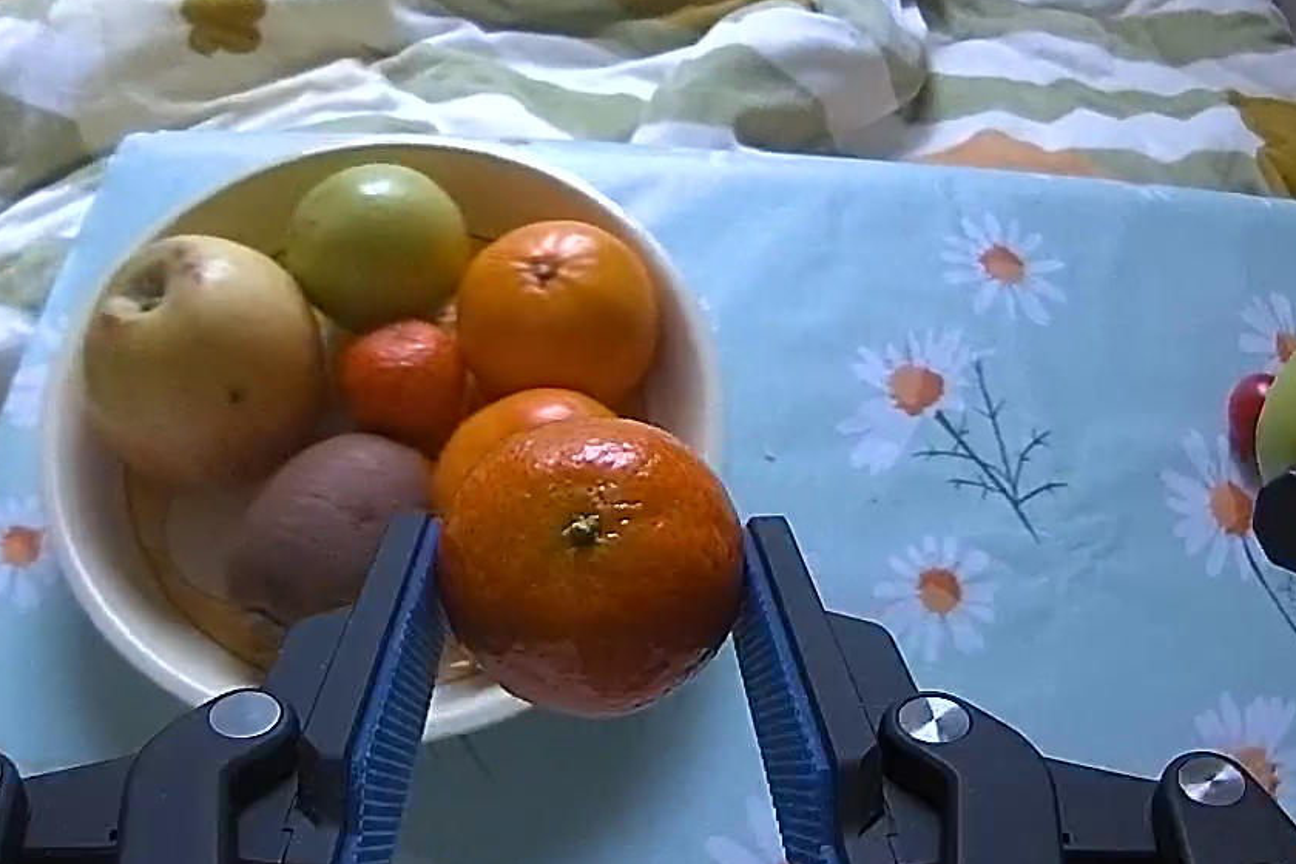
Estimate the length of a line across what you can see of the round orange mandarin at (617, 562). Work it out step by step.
Physical size ≈ 3.4 cm
Endpoints: (442, 586), (743, 545)
Size in pixels = sqrt((743 - 442)^2 + (586 - 545)^2) = 304 px
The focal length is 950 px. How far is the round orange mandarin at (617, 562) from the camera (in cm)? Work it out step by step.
Depth = focal length * physical size / size in pixels = 950 * 3.4 / 304 = 10.6 cm
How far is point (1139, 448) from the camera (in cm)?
29.9
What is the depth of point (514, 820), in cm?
22.1
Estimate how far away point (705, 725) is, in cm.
24.0
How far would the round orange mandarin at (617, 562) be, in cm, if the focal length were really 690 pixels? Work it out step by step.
Depth = focal length * physical size / size in pixels = 690 * 3.4 / 304 = 7.7 cm
